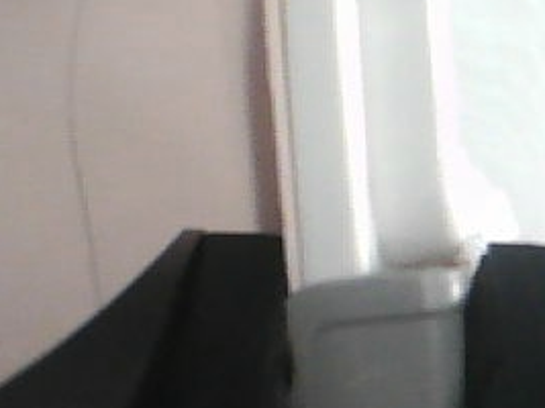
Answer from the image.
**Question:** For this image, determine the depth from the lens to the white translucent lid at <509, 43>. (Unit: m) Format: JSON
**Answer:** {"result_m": 0.155}

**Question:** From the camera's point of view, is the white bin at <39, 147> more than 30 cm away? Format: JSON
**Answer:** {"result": false}

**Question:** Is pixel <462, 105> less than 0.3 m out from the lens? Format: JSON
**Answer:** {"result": true}

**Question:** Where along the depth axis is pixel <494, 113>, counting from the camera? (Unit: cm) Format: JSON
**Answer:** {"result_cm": 14.4}

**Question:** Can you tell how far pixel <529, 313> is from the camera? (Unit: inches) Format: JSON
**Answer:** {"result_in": 3.8}

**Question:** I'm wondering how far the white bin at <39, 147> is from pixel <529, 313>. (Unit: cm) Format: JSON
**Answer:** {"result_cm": 8.5}

